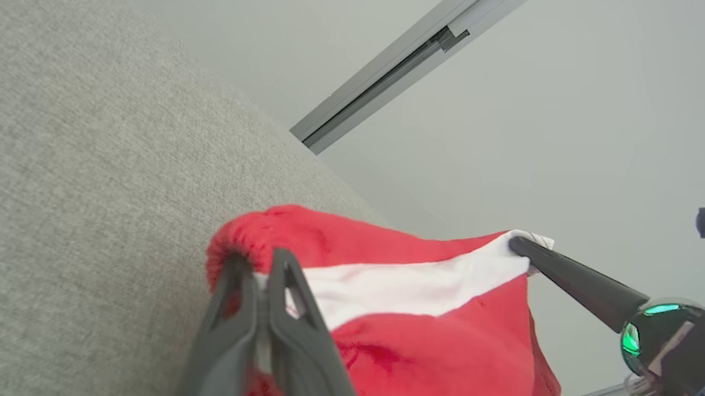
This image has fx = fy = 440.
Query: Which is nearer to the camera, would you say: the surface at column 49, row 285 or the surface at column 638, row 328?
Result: I'd say the surface at column 49, row 285.
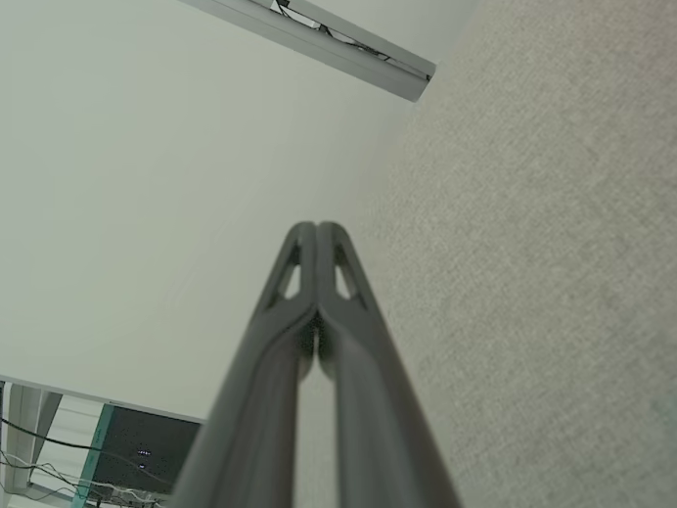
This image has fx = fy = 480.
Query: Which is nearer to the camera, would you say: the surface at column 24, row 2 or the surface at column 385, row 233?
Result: I'd say the surface at column 385, row 233.
